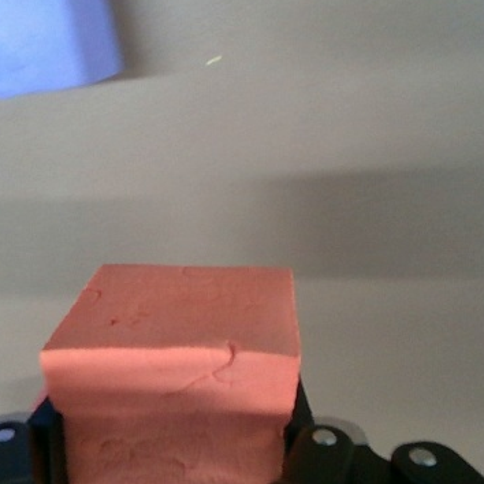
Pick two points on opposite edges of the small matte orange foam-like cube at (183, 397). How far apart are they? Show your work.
Real size ≈ 5.9 cm
Endpoints: (49, 397), (294, 397)
Size in the image = 294 − 49 = 245 px
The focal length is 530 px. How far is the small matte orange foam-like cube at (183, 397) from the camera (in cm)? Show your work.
Depth = focal length × real size ÷ size in the image = 530 × 5.9 ÷ 245 = 12.8 cm
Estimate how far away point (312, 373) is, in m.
0.34
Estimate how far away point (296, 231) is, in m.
0.30
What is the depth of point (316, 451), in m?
0.11
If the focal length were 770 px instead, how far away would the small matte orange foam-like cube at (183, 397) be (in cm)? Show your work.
Depth = focal length × real size ÷ size in the image = 770 × 5.9 ÷ 245 = 18.5 cm
